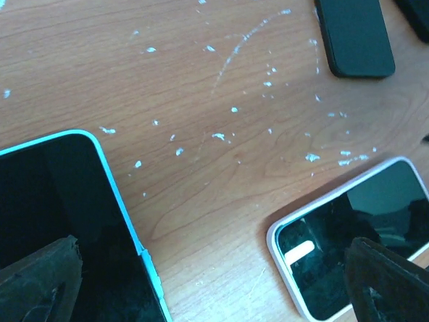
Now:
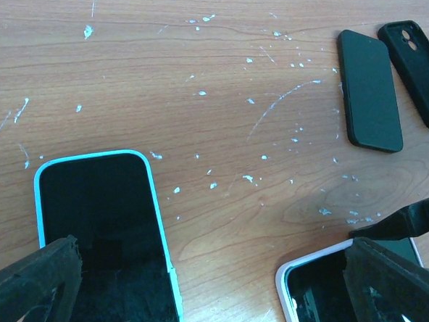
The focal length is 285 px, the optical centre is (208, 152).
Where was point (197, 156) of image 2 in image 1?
[156, 122]
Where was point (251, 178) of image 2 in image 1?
[222, 135]
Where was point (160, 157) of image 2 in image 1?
[113, 131]
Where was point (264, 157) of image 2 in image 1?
[234, 109]
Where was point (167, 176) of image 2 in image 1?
[124, 151]
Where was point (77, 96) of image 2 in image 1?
[3, 80]
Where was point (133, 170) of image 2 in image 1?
[81, 153]
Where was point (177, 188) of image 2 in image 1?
[139, 162]
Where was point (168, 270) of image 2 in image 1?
[139, 253]
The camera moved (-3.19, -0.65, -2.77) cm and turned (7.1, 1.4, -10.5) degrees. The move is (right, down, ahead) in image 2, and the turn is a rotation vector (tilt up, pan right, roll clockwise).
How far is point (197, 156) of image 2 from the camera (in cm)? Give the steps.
Same point in image 1: (156, 122)
Lens distortion: small
With the camera's turn undone = (156, 122) rotated by (-7.1, -1.4, 10.5) degrees = (152, 148)
Parallax in x = 152 - 197 = -45 px
Pixels from centre = 152 - 208 = -56 px
Depth = (focal length * move right - pixels from centre * move ahead) / parallax = (285 * (-3.19) - (-56) * (-2.77)) / (-45) = (-909.15 - 155.12) / (-45) = -1064.27 / (-45) = 23.7 cm
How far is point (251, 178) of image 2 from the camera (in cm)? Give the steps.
Same point in image 1: (222, 135)
Lens distortion: small
With the camera's turn undone = (222, 135) rotated by (-7.1, -1.4, 10.5) degrees = (215, 172)
Parallax in x = 215 - 251 = -36 px
Pixels from centre = 215 - 208 = 7 px
Depth = (focal length * move right - pixels from centre * move ahead) / parallax = (285 * (-3.19) - 7 * (-2.77)) / (-36) = (-909.15 - (-19.39)) / (-36) = -889.76 / (-36) = 24.7 cm
